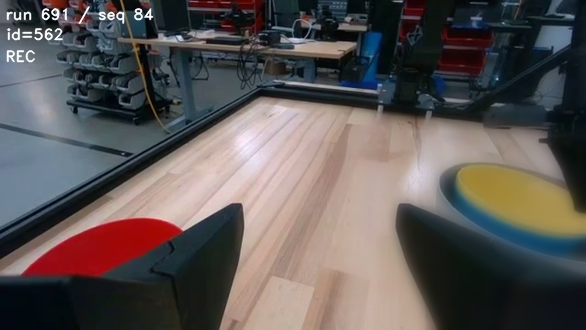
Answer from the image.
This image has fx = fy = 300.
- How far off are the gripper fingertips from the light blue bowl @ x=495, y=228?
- 22.7 centimetres
